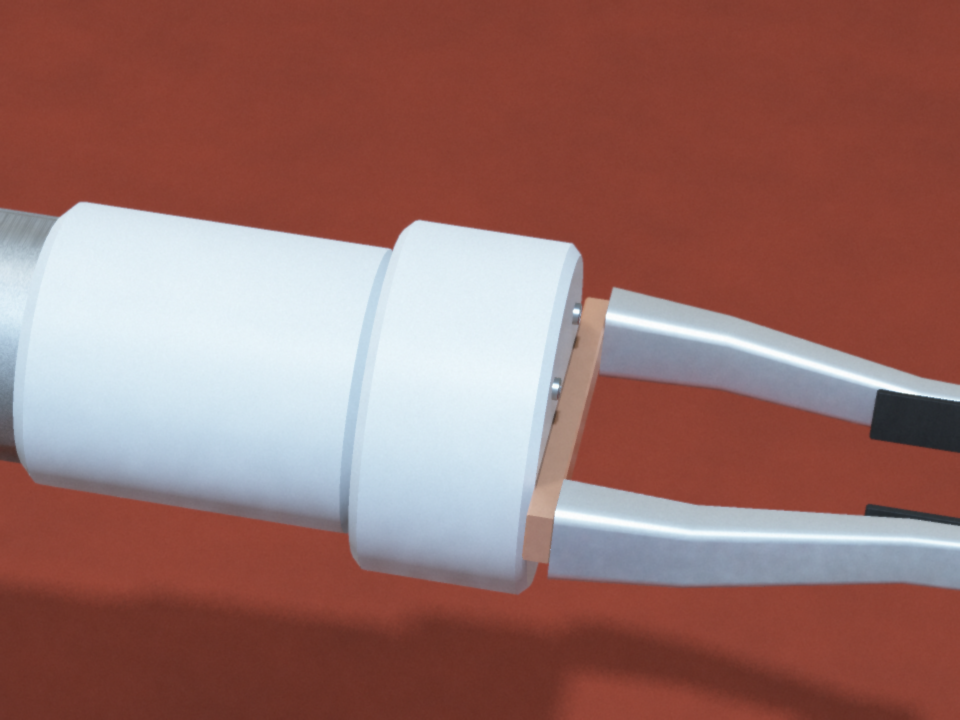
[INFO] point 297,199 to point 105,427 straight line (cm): 50.8
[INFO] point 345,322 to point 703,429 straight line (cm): 39.6
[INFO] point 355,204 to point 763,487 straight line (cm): 22.8
